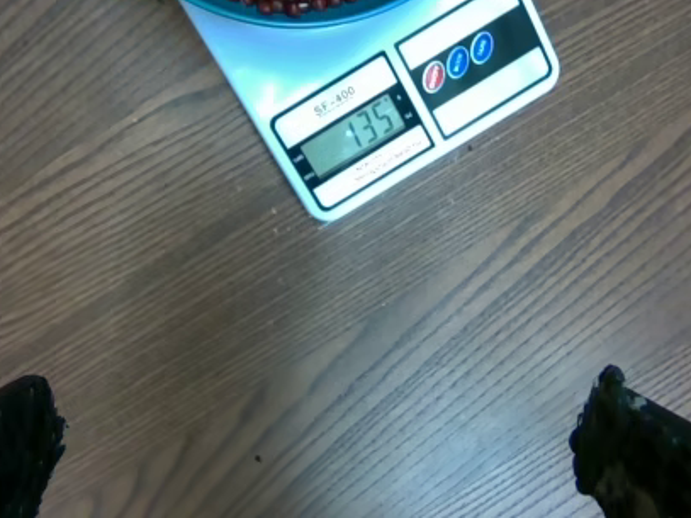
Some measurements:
How far are you from the display at (x=364, y=129)? Measure from the fingertips. Reply in plain English. Answer: The separation between the fingertips and the display at (x=364, y=129) measures 0.204 m.
How much do the fingers need to go left or right to get in line with the white scale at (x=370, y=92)? Reply in plain English. Answer: Relative to the jaws, the side-to-side position of the white scale is 0.021 m to the right.
In the gripper's frame of reference, is the white scale up or down from the jaws' axis, and how much? Reply in plain English. Answer: Viewed through the wrist-mounted camera, the white scale is displaced vertically from the gripper's boresight by 0.004 m up.
Distance the end effector must still advance to come level with the white scale? Reply in plain English. Answer: Moving straight along its axis, the tool tip reaches the level of the white scale after 0.208 m.
